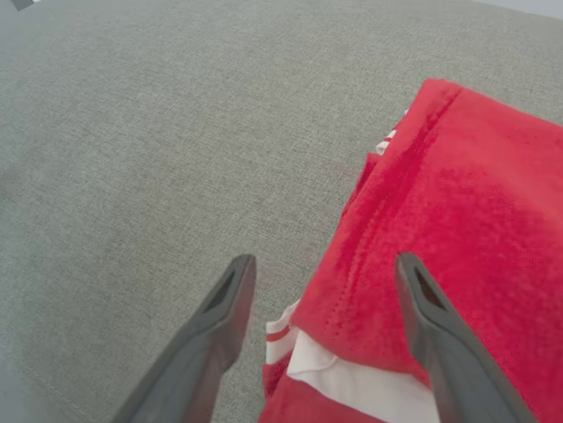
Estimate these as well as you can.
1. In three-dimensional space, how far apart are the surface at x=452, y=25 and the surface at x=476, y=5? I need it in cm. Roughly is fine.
About 6 cm apart.
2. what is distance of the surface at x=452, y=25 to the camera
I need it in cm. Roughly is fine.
Roughly 29 cm from the viewpoint.
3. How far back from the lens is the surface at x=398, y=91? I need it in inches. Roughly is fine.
9 in from the camera.
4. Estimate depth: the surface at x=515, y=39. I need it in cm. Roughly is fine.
I'd say 26 cm.
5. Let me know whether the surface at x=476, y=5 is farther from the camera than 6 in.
yes
